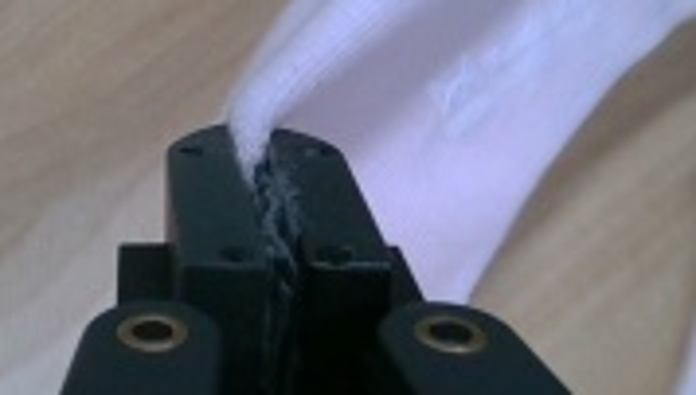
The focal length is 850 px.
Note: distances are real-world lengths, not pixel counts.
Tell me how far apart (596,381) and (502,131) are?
5.2 centimetres

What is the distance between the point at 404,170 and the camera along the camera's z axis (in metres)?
0.145

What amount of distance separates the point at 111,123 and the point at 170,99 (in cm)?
1.4

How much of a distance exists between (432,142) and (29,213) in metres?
0.074

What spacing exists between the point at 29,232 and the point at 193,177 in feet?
0.225

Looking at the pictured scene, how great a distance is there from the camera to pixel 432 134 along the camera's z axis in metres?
0.148

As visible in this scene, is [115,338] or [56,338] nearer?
[115,338]

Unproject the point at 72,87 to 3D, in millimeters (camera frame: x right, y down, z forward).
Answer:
(-58, -23, 170)

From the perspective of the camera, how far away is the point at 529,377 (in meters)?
0.072

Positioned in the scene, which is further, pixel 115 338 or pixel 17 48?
pixel 17 48

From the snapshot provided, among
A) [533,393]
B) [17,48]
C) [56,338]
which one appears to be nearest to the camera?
[533,393]

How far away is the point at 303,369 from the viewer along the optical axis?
0.084 m

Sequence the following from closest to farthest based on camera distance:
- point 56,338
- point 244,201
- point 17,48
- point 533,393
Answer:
point 533,393
point 244,201
point 56,338
point 17,48

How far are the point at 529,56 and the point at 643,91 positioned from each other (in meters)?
0.068

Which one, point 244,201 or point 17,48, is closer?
point 244,201

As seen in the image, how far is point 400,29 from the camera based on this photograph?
0.129m

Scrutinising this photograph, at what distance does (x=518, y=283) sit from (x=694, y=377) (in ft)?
0.116

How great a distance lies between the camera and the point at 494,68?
15.7 centimetres

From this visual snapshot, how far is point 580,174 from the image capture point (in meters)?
0.199

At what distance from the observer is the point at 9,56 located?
0.558ft

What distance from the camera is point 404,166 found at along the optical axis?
0.475 ft

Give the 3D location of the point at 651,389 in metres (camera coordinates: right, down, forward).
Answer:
(0.055, 0.036, 0.175)

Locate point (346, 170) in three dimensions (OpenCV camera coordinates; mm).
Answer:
(-1, -3, 100)
